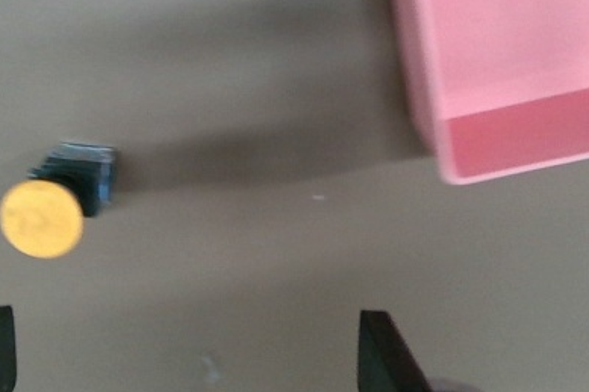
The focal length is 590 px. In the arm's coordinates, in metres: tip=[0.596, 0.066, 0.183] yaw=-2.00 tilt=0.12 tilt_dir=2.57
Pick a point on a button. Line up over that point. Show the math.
Button: at (38, 218)
Where the gripper would land: (214, 139)
Error right in the image ≈ -0.082 m
Error up in the image ≈ -0.016 m
Image right, in the arm's axes = (cos(yaw), sin(yaw)) = (cos(-2.00), sin(-2.00)) = (-0.416, -0.909)
Image up, in the arm's axes = (-sin(yaw), cos(yaw)) = (0.909, -0.416)
Move = error right · image right + error up · image up = -0.082 · (-0.416, -0.909) + (-0.016) · (0.909, -0.416) = (0.020, 0.081) m
Goal = tip + move = (0.596, 0.066) + (0.020, 0.081) = (0.616, 0.147) m
Length of the move = √(0.020² + 0.081²) = 0.083 m
Lined up already (within 0.02 m)? 0.083 ≥ 0.02, so no
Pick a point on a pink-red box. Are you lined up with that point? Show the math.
Pink-red box: at (560, 43)
Where the gripper would land: (214, 139)
Error right in the image ≈ 0.198 m
Error up in the image ≈ 0.057 m
Image right, in the arm's axes = (cos(yaw), sin(yaw)) = (cos(-2.00), sin(-2.00)) = (-0.416, -0.909)
Image up, in the arm's axes = (-sin(yaw), cos(yaw)) = (0.909, -0.416)
Move = error right · image right + error up · image up = 0.198 · (-0.416, -0.909) + 0.057 · (0.909, -0.416) = (-0.031, -0.204) m
Goal = tip + move = (0.596, 0.066) + (-0.031, -0.204) = (0.565, -0.138) m
Length of the move = √((-0.031)² + (-0.204)²) = 0.206 m
Lined up (within 0.02 m)? 0.206 ≥ 0.02, so no
